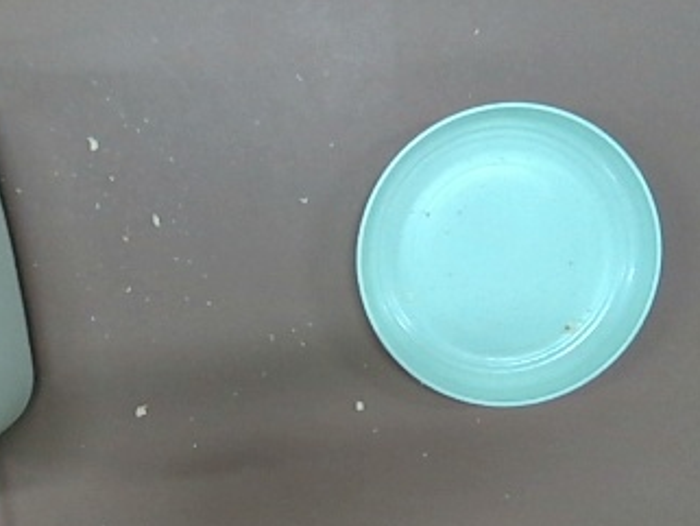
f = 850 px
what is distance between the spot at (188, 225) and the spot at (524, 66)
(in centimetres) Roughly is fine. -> approx. 24 cm
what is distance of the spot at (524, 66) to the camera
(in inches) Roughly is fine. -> approx. 22 in
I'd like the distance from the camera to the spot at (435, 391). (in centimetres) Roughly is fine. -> approx. 58 cm
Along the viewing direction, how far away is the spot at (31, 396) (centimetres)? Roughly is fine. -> approx. 57 cm
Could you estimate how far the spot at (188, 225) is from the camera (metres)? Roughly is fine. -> approx. 0.56 m
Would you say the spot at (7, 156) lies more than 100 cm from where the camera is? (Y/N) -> N
